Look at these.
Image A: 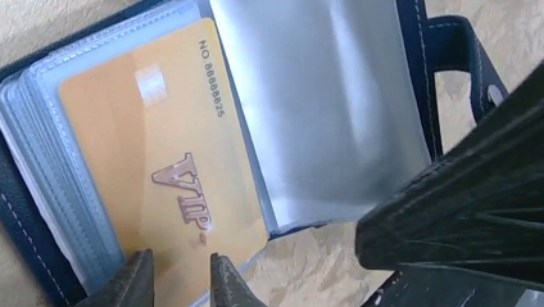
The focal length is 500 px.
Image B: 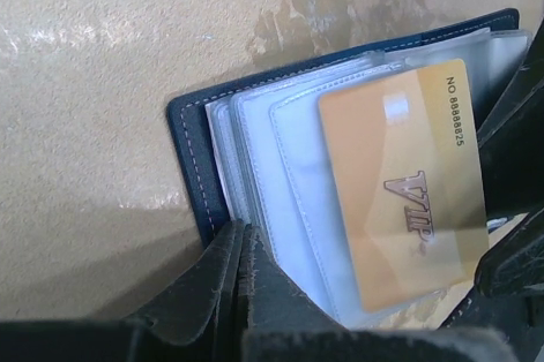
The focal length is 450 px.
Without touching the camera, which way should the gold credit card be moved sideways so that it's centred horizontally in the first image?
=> right
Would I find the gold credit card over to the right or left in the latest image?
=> right
